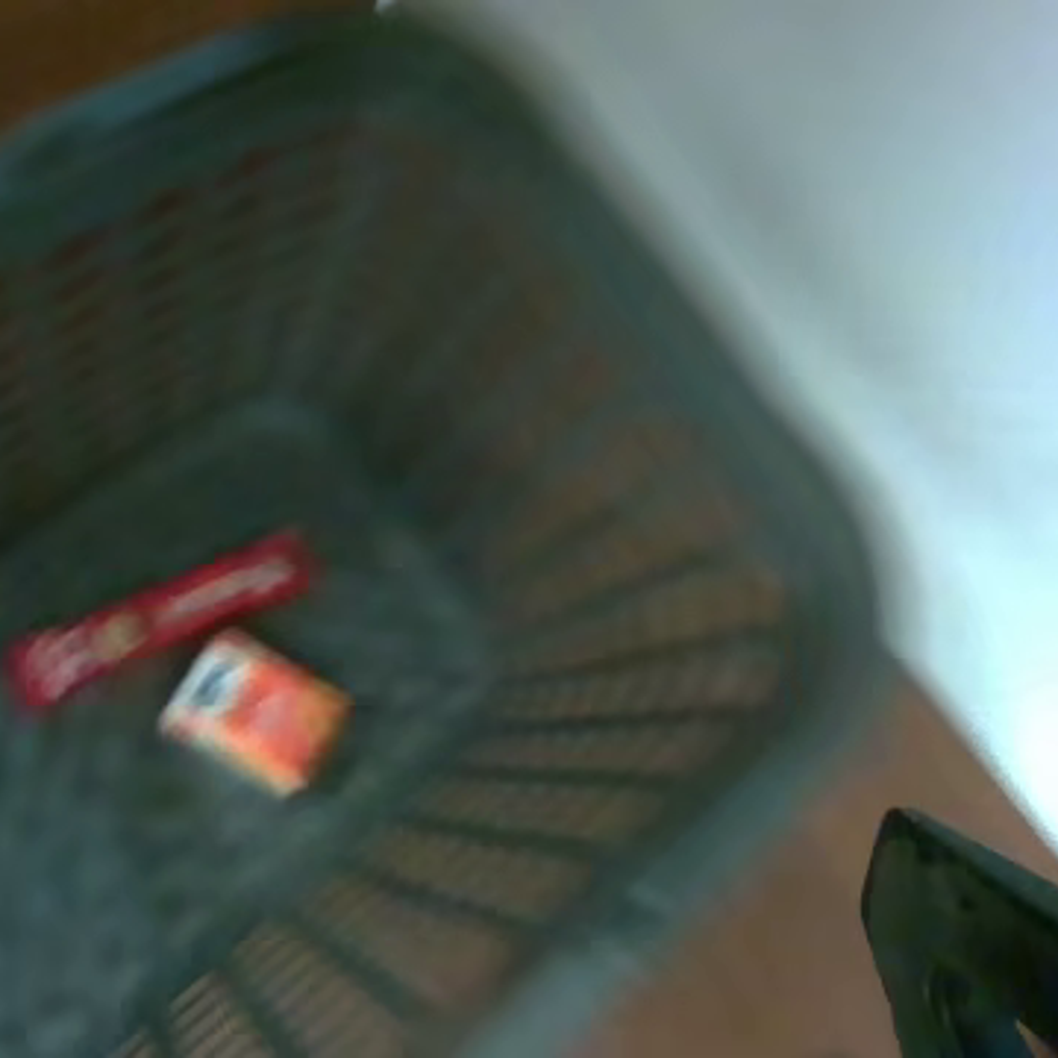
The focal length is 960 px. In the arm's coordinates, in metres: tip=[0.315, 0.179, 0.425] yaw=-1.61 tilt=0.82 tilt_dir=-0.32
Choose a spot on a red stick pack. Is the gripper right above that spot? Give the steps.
Red stick pack: pixel (248, 577)
Going straight down, the gripper lands at: (158, 849)
Error right in the picture ≈ 0.034 m
Error up in the picture ≈ 0.138 m
Picture right, in the arm's axes = (cos(yaw), sin(yaw)) = (cos(-1.61), sin(-1.61)) = (-0.039, -0.999)
Picture up, in the arm's axes = (-sin(yaw), cos(yaw)) = (0.999, -0.039)
Move = error right * picture right + error up * picture up = 0.034 * (-0.039, -0.999) + 0.138 * (0.999, -0.039) = (0.137, -0.039) m
Target = tip + move = (0.315, 0.179) + (0.137, -0.039) = (0.452, 0.140) m
Length of the move = sqrt(0.137^2 + (-0.039)^2) = 0.142 m
Lined up (within 0.02 m)? 0.142 >= 0.02, so no
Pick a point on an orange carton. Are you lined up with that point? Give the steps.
Orange carton: pixel (257, 709)
Going straight down, the gripper lands at: (158, 849)
Error right in the picture ≈ 0.039 m
Error up in the picture ≈ 0.066 m
Picture right, in the arm's axes = (cos(yaw), sin(yaw)) = (cos(-1.61), sin(-1.61)) = (-0.039, -0.999)
Picture up, in the arm's axes = (-sin(yaw), cos(yaw)) = (0.999, -0.039)
Move = error right * picture right + error up * picture up = 0.039 * (-0.039, -0.999) + 0.066 * (0.999, -0.039) = (0.064, -0.042) m
Target = tip + move = (0.315, 0.179) + (0.064, -0.042) = (0.379, 0.137) m
Length of the move = sqrt(0.064^2 + (-0.042)^2) = 0.077 m
Lined up (within 0.02 m)? 0.077 >= 0.02, so no
